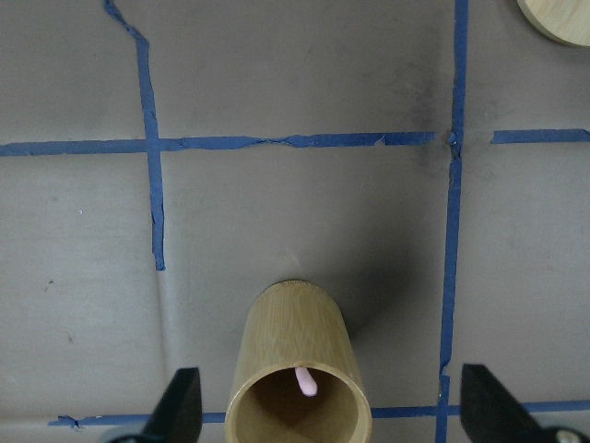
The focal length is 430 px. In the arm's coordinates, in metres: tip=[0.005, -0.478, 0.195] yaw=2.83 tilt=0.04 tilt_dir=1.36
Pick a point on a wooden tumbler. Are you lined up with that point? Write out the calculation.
Wooden tumbler: at (296, 329)
Going straight down, the gripper lands at: (311, 262)
Gap right in the picture ≈ -0.013 m
Gap up in the picture ≈ -0.023 m
Picture right, in the arm's axes = (cos(yaw), sin(yaw)) = (cos(2.83), sin(2.83)) = (-0.952, 0.307)
Picture up, in the arm's axes = (-sin(yaw), cos(yaw)) = (-0.307, -0.952)
Move = gap right · picture right + gap up · picture up = -0.013 · (-0.952, 0.307) + (-0.023) · (-0.307, -0.952) = (0.019, 0.018) m
Goal = tip + move = (0.005, -0.478) + (0.019, 0.018) = (0.024, -0.460) m
Distance to move = √(0.019² + 0.018²) = 0.026 m
Lined up (within 0.02 m)? 0.026 ≥ 0.02, so no
